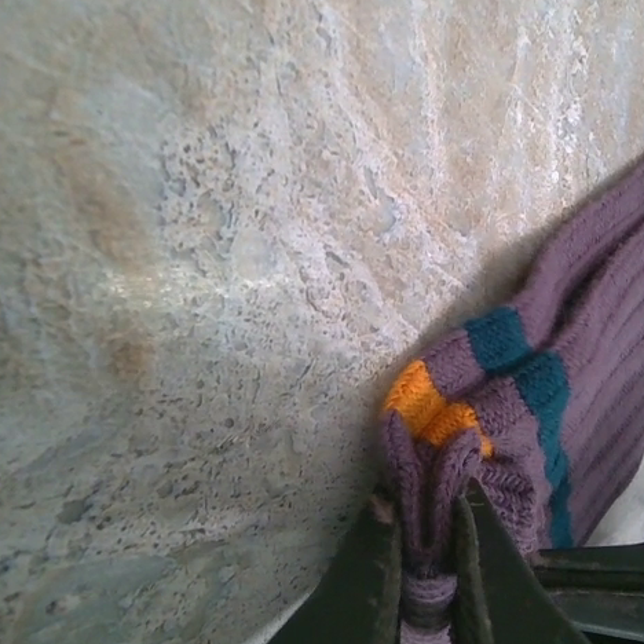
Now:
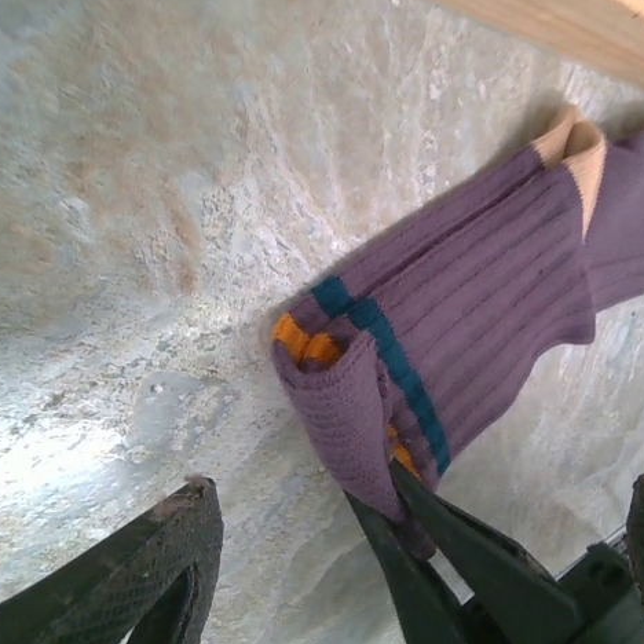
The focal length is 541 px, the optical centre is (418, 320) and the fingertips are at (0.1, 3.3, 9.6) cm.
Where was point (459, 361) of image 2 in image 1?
[605, 426]
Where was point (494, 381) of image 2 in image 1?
[629, 445]
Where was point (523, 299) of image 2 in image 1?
out of view
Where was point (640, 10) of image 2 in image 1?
out of view
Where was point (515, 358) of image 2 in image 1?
out of view
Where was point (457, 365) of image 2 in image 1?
[603, 432]
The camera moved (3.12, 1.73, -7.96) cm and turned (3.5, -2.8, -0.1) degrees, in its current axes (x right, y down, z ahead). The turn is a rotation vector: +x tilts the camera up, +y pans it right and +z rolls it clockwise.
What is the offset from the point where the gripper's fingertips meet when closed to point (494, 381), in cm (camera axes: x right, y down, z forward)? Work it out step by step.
Same point in image 1: (629, 445)
Lens distortion: small
Without the rotation = (629, 445) rotated by (-3.5, 2.8, 0.1) degrees = (664, 484)
Parallax in x = 664 - 494 = 170 px
Pixels from centre = 664 - 418 = 246 px
Depth = (focal length * move right - pixels from centre * move ahead) / parallax = (541 * 3.12 - 246 * (-7.96)) / 170 = (1687.92 - (-1958.16)) / 170 = 3646.08 / 170 = 21.4 cm
Right of the camera = (x - centre x) * depth / focal length = (494 - 418) * 21.4 / 541 = 3.0 cm
Down from the camera = (y - centre y) * depth / focal length = (381 - 320) * 21.4 / 541 = 2.4 cm
Offset = (right, down, depth) - fingertips = (3.0, 2.4, 21.4) - (0.1, 3.3, 9.6) = (2.9, -0.9, 11.8) cm
Between the fingers? no
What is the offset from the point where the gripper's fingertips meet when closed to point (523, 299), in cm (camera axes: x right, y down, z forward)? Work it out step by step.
Same point in image 1: out of view, so can't triangulate
Depth ≈ 22.0 cm
Right of the camera = (x - centre x) * depth / focal length = (523 - 418) * 22.0 / 541 = 4.3 cm
Down from the camera = (y - centre y) * depth / focal length = (299 - 320) * 22.0 / 541 = -0.9 cm
Offset = (right, down, depth) - fingertips = (4.3, -0.9, 22.0) - (0.1, 3.3, 9.6) = (4.2, -4.2, 12.4) cm
Between the fingers? no
